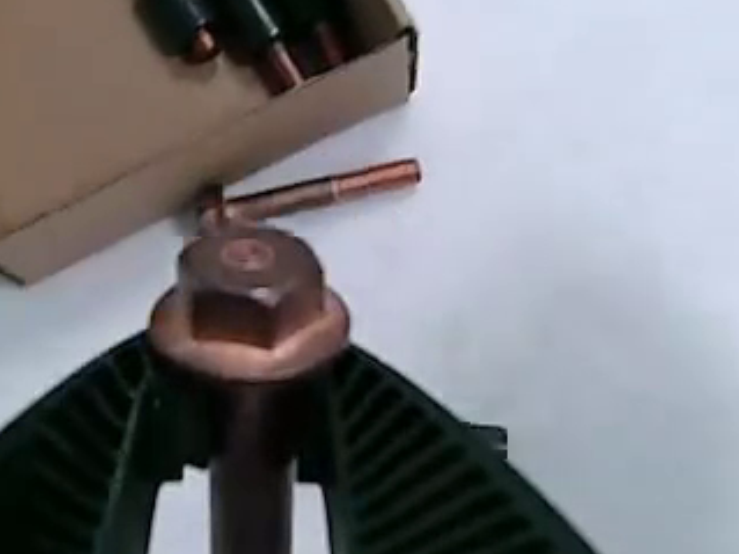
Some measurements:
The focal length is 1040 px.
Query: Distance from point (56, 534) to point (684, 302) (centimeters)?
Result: Around 27.8 centimeters, point to point.
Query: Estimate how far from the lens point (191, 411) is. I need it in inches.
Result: About 4.8 inches from the camera.
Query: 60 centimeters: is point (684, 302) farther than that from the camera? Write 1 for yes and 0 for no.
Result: 0
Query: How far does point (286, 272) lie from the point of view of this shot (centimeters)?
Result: The depth is 12.1 centimeters.
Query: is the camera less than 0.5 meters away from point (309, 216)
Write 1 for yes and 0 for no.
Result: 1
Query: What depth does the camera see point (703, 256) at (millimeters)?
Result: Roughly 345 millimeters.
